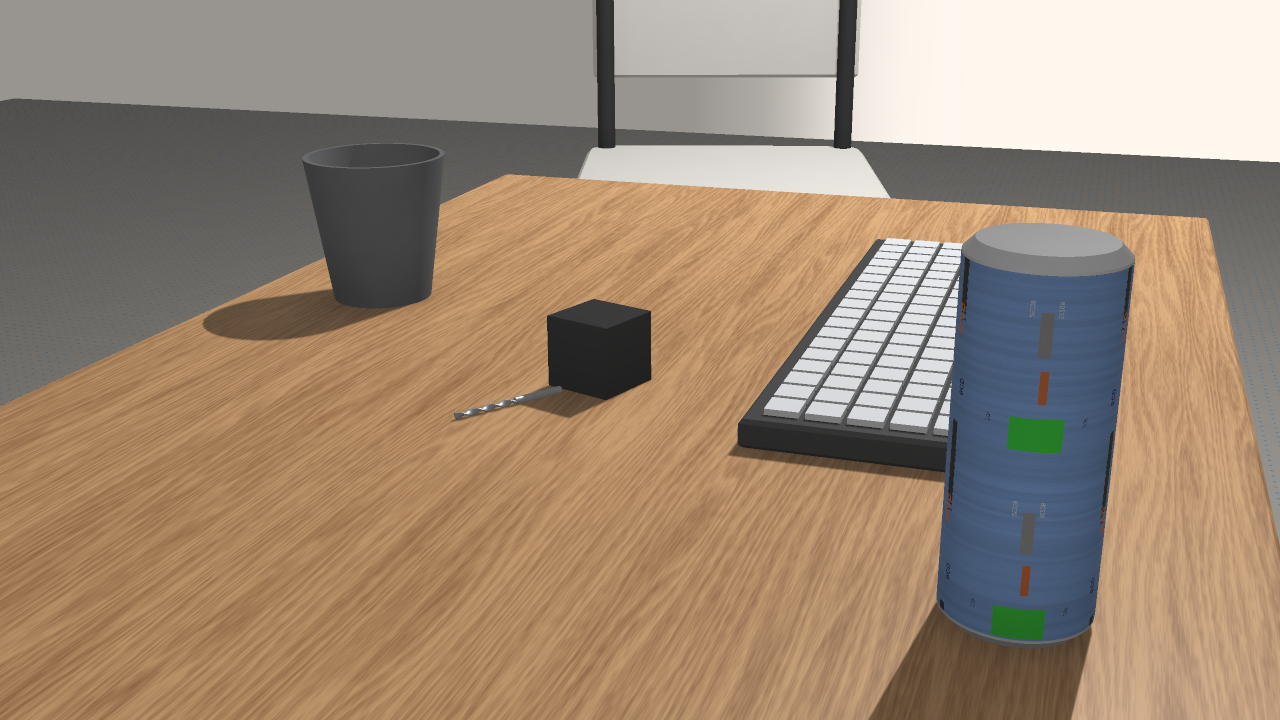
Q1. How far does the can located at (1032, 430) sit from the cube located at (599, 348)? A rough figure will do. Reply in plain English.
A1. ~29 centimetres

Q2. What's the camera depth reading for the cube located at (599, 348)? A rough figure will do. Reply in plain English.
A2. The camera is 68 centimetres from the cube located at (599, 348).

Q3. Could you estimate how far the cup located at (377, 219) is from the camera? A rough figure will do. Reply in plain English.
A3. The camera is 81 centimetres from the cup located at (377, 219).

